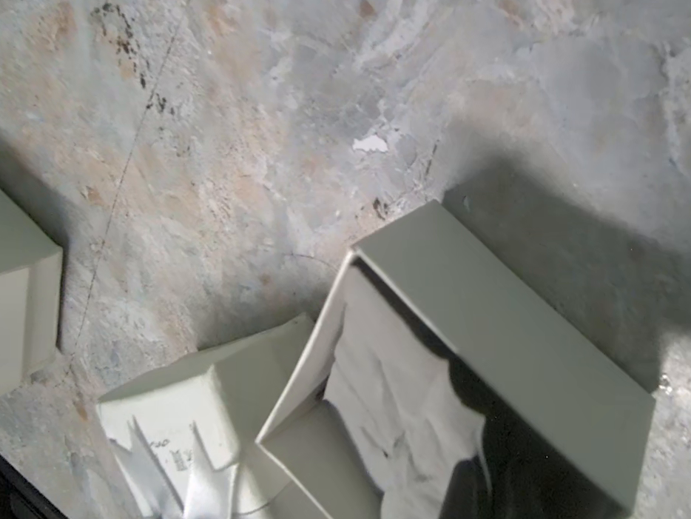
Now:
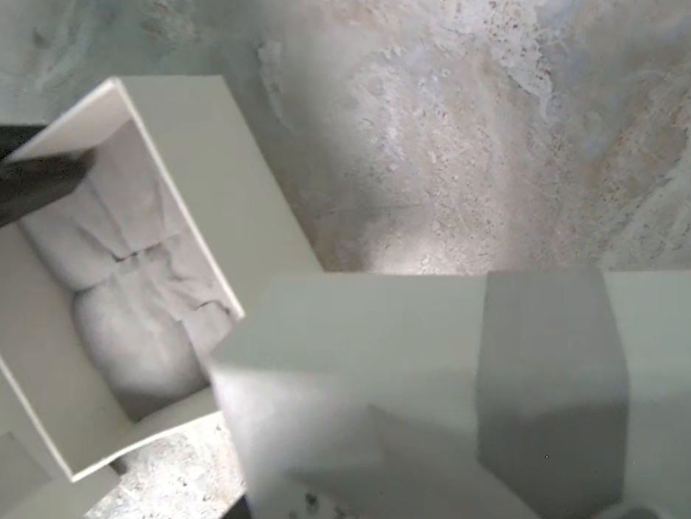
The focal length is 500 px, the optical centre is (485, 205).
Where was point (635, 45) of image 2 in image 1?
out of view
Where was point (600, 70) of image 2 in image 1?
out of view
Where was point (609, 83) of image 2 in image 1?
out of view
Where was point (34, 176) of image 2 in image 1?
moved
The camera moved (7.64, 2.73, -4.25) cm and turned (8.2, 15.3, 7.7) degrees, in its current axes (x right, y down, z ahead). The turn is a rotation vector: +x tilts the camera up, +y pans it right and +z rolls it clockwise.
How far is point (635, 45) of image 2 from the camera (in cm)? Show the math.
In image 1: out of view, so can't triangulate
Depth ≈ 13.6 cm
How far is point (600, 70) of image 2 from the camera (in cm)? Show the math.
In image 1: out of view, so can't triangulate
Depth ≈ 13.8 cm
